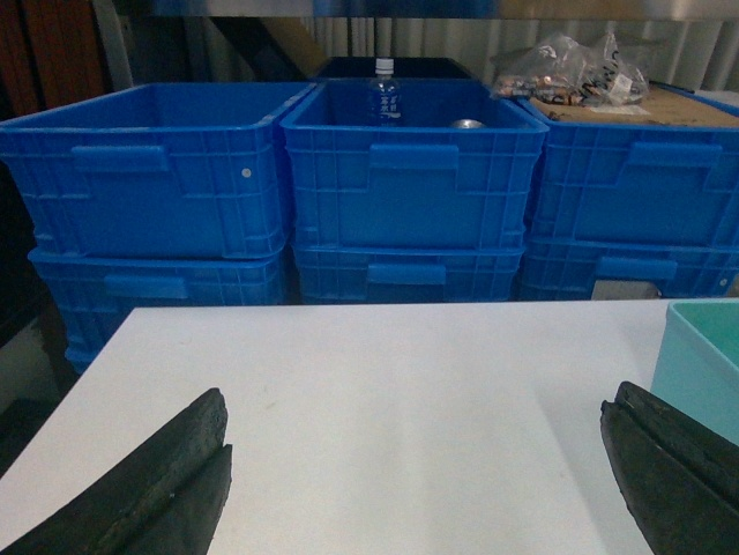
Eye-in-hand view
How far away does pixel <293, 164> sit from the point where this was shot, in centimetres? Leave out the unit.
Answer: 56.3
Let me know the depth of pixel <57, 254>. (in centimetres) Leave out the unit.
Answer: 58.1
So how far away from us is pixel <134, 206> in this picture, in centimetres? Leave out the unit.
Answer: 54.2
How far from the camera would you say pixel <566, 230> is, in centimetres? Leave out the unit.
Answer: 64.4
How far back from the lens is pixel <267, 502>, in centimetres? Leave out the unit.
Answer: 35.3
Distance of pixel <351, 498> from the lens, in centimetres? Leave out the unit.
Answer: 35.6
Depth estimate for pixel <529, 466>, please. (in centimetres) Leave out the unit.
Answer: 38.1
